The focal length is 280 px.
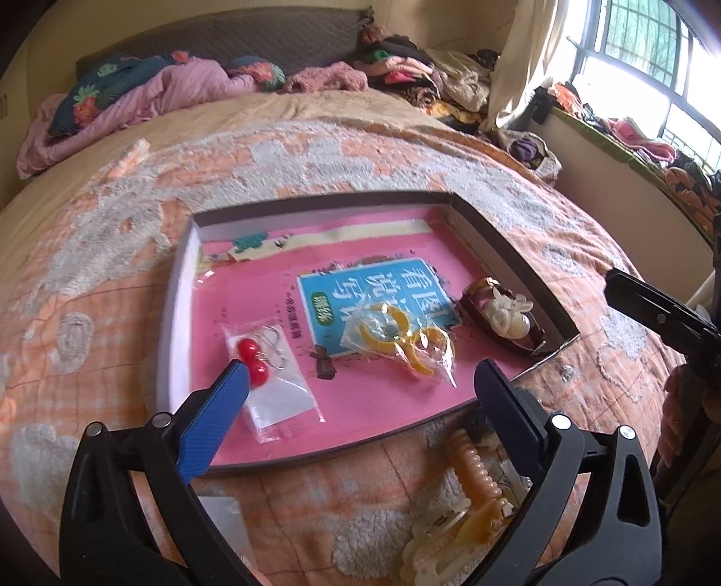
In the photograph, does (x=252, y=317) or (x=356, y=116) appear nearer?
(x=252, y=317)

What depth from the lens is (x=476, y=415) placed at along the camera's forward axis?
0.152m

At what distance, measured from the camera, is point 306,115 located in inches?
26.77

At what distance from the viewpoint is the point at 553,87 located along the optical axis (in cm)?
115.2

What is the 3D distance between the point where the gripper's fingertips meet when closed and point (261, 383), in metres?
0.067

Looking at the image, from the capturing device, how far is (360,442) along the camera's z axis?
11.6 cm

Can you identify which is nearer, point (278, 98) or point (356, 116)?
point (356, 116)

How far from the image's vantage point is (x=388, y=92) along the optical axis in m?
1.281

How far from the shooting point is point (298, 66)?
1.329 metres

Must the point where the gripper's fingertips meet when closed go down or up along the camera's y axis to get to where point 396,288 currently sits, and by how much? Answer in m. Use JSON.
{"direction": "up", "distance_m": 0.034}

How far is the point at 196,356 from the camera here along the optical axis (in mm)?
169

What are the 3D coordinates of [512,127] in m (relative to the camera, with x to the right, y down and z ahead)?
(0.970, -1.013, 1.354)

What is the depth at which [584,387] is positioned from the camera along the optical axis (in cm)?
18.3

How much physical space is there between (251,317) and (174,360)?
6.9 cm

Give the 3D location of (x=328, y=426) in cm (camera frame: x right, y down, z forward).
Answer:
(-1.9, 8.3, 15.2)

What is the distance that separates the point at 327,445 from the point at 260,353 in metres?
0.069

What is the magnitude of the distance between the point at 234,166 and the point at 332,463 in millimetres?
434

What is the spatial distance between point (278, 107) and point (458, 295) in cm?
88.1

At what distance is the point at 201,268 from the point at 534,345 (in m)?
0.301

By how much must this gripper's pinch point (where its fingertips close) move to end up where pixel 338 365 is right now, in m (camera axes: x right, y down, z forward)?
(-0.014, 0.018, 0.050)

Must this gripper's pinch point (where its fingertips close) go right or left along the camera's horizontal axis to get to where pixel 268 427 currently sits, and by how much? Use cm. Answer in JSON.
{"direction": "left", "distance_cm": 5.2}

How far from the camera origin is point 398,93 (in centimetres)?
126.4

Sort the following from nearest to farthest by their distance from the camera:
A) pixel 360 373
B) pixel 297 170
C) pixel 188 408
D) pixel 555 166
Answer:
pixel 188 408 → pixel 360 373 → pixel 297 170 → pixel 555 166

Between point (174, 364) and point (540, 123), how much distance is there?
210.6 centimetres

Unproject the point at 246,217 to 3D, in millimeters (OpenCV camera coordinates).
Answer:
(-112, -69, 253)

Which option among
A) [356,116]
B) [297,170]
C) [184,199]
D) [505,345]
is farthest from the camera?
[356,116]

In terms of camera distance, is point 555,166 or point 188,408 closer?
point 188,408
